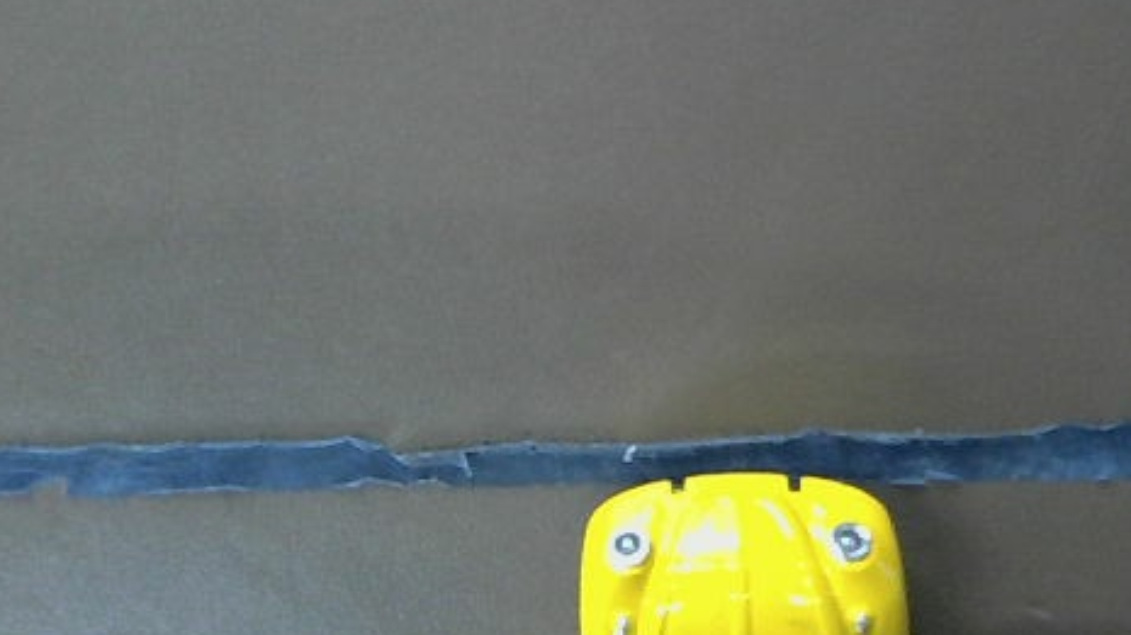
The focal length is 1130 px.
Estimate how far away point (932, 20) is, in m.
0.159
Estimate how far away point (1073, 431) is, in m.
0.174
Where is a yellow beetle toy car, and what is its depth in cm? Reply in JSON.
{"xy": [745, 614], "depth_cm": 15.5}
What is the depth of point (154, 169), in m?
0.172
